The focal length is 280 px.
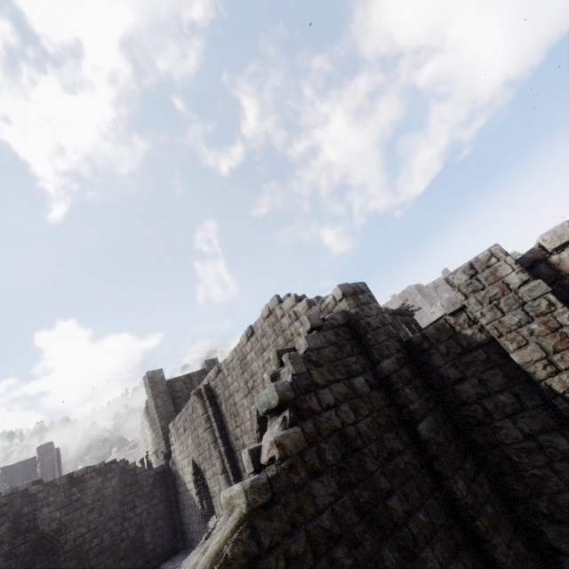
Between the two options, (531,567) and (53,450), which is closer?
(531,567)

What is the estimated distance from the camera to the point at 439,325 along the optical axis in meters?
7.06

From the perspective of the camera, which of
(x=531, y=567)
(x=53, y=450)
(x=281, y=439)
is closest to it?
(x=281, y=439)

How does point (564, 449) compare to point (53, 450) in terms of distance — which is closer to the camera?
point (564, 449)

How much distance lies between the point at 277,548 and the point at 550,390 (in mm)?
5638

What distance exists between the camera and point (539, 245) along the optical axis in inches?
238

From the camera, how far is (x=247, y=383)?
11648mm

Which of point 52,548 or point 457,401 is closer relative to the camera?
point 457,401

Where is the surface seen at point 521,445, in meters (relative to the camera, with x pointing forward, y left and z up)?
(5.91, -4.93, -3.35)

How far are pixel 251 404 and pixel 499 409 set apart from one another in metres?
8.31

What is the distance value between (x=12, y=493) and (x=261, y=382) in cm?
1680

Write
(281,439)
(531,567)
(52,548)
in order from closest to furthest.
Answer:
(281,439), (531,567), (52,548)

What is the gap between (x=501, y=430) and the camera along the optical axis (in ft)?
20.1

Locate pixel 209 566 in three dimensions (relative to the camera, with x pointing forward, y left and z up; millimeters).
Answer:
(3359, 887, -3333)

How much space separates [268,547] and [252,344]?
7681 mm

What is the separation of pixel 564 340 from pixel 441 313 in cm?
5743

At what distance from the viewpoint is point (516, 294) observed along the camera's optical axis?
5887 mm

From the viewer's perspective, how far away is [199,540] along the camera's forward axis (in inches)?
628

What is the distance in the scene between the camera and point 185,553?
16.1 m

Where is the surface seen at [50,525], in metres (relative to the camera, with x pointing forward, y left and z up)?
(15.58, 12.83, -13.22)

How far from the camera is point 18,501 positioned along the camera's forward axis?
51.1 feet

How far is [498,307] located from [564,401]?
6.49ft

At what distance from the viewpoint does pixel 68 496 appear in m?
16.6
